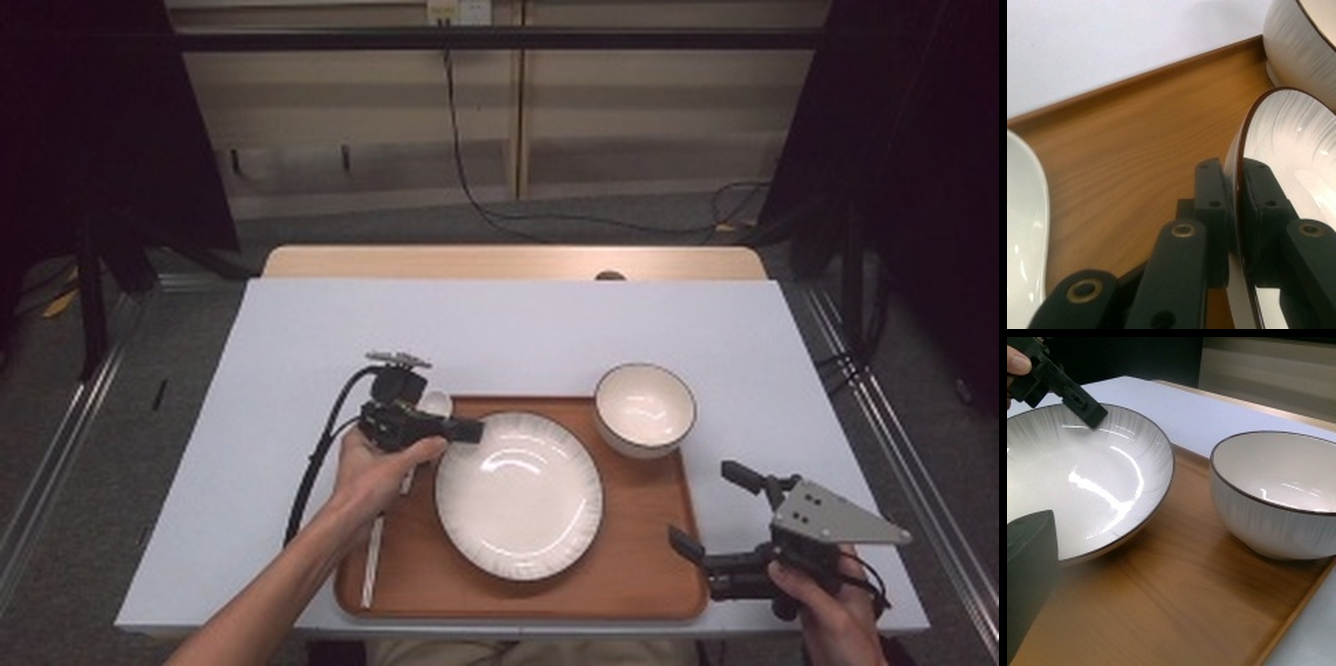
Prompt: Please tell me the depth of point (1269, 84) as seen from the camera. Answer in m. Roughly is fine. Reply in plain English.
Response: Point (1269, 84) is at a depth of 0.24 metres.

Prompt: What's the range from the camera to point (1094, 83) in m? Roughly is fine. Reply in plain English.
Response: Point (1094, 83) has a depth from the camera of 0.18 metres.

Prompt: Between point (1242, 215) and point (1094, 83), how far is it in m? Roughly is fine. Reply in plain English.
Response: The vector from point (1094, 83) to point (1242, 215) has a length of 0.13 metres.

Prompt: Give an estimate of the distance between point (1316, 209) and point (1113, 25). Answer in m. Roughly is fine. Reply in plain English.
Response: distance from point (1316, 209) to point (1113, 25) is roughly 0.18 metres

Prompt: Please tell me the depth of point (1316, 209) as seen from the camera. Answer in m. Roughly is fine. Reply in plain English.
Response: Point (1316, 209) lies at roughly 0.18 metres from the camera.

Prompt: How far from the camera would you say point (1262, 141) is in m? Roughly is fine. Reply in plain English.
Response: The camera's distance to point (1262, 141) comes out to 0.16 metres.

